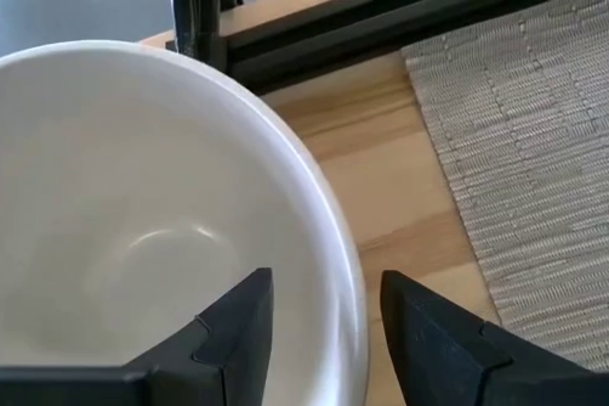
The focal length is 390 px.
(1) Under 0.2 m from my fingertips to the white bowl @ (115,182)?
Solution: yep
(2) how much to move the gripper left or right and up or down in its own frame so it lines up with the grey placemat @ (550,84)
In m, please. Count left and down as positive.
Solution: -0.10, -0.05
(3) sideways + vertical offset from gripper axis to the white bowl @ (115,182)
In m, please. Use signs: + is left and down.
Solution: 0.08, -0.02
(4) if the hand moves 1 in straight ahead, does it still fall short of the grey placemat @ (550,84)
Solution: yep
